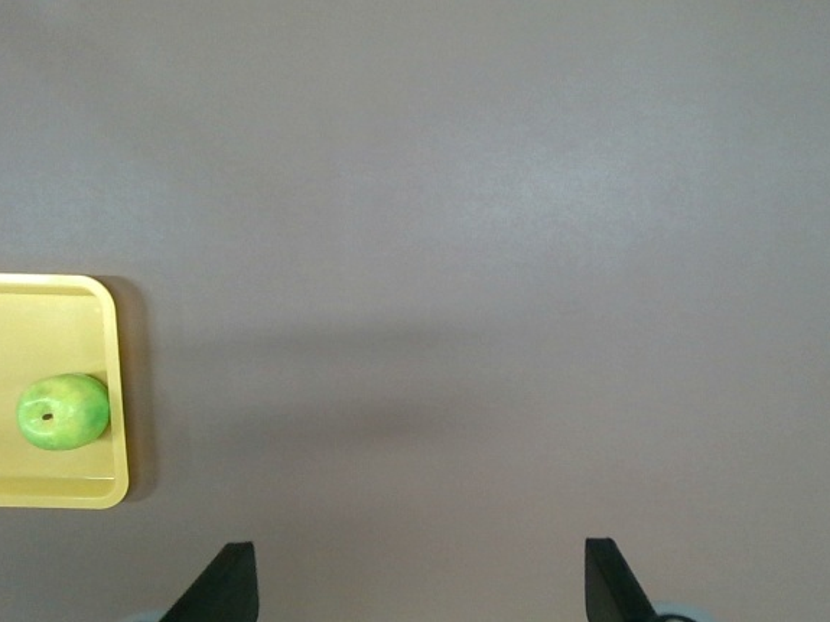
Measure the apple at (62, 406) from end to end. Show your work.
Actual size ≈ 7.8 cm
Opposite edges: (62, 374), (62, 449)
Size in pixels = 449 - 374 = 75 px
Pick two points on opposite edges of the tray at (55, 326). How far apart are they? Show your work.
Actual size ≈ 26.4 cm
Opposite edges: (60, 276), (60, 507)
Size in pixels = 507 - 276 = 231 px
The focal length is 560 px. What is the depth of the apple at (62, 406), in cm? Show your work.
Depth = focal length × actual size / size in pixels = 560 × 7.8 / 75 = 58.2 cm
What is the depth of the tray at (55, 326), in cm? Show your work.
Depth = focal length × actual size / size in pixels = 560 × 26.4 / 231 = 64.0 cm
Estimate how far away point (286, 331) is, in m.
0.619
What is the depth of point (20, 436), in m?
0.643
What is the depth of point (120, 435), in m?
0.611
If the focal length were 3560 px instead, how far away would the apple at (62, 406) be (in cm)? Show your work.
Depth = focal length × actual size / size in pixels = 3560 × 7.8 / 75 = 370.2 cm
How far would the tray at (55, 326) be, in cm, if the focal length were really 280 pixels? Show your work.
Depth = focal length × actual size / size in pixels = 280 × 26.4 / 231 = 32.0 cm
